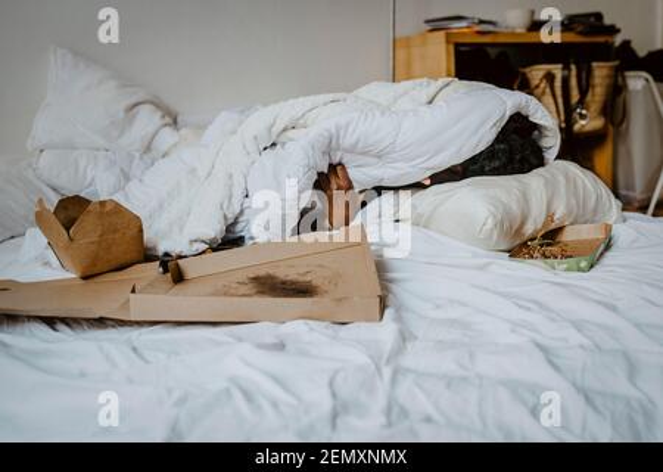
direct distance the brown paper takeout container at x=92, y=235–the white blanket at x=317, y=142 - 0.60 m
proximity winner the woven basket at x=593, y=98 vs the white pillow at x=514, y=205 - the white pillow
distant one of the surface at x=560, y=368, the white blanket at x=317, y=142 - the white blanket at x=317, y=142
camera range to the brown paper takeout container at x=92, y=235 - 1.89 m
